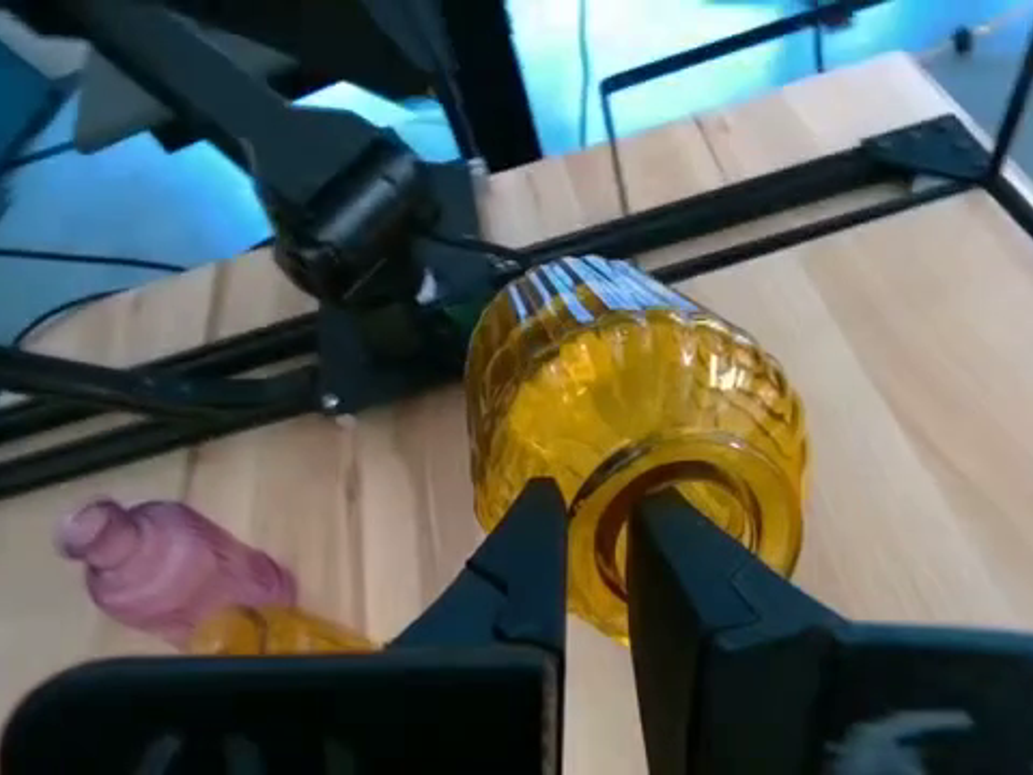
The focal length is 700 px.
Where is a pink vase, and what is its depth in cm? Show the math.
Position in the image: (171, 567)
Edges: (137, 627), (205, 517)
Apparent size = √((205 − 137)² + (627 − 517)²) = 129 px
Physical size ≈ 5.9 cm
Depth = focal length × physical size ÷ apparent size = 700 × 5.9 ÷ 129 = 32.0 cm
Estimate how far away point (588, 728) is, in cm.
32.3
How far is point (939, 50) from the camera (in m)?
1.811
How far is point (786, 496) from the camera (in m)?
0.107
